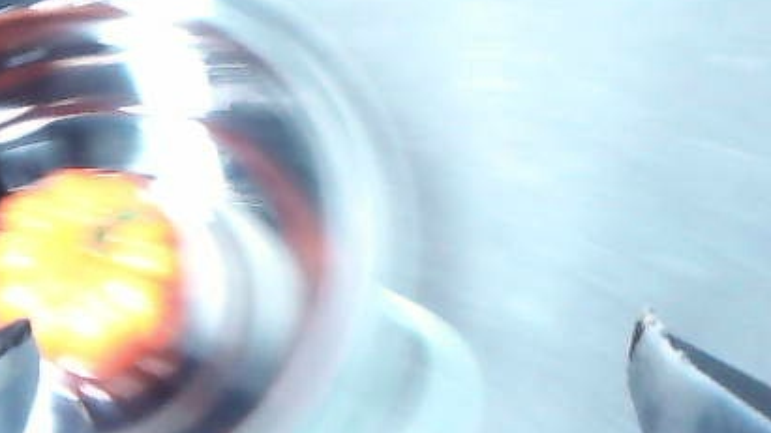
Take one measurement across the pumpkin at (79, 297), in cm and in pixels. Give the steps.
Actual size: about 7.8 cm
Opposite edges: (79, 169), (79, 375)
Apparent size = 375 - 169 = 206 px
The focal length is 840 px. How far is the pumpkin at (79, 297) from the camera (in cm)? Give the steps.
Distance from the camera = focal length * actual size / apparent size = 840 * 7.8 / 206 = 31.8 cm
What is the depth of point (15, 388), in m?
0.115
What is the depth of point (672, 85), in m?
0.504
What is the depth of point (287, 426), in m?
0.266
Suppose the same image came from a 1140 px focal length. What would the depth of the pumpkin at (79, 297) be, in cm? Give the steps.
Distance from the camera = focal length * actual size / apparent size = 1140 * 7.8 / 206 = 43.2 cm
